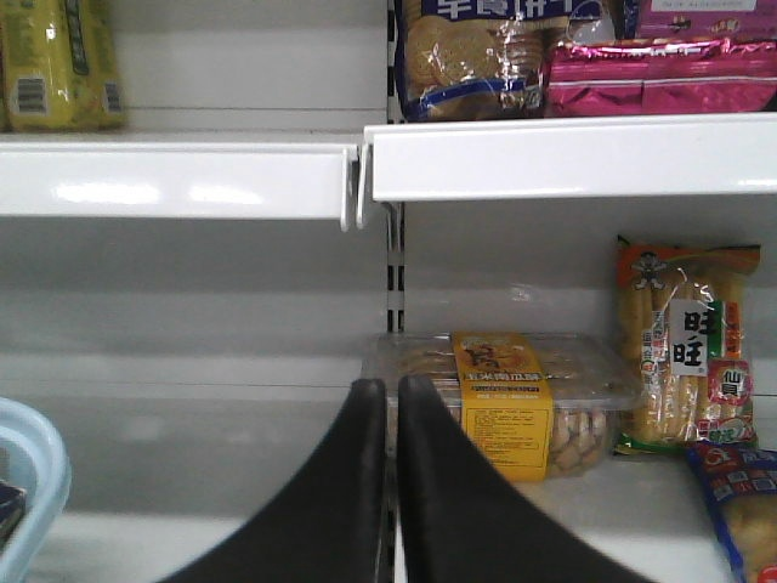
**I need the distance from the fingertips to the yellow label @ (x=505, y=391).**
Around 383 millimetres, I'd say.

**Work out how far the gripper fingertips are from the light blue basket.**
Distance is 280 millimetres.

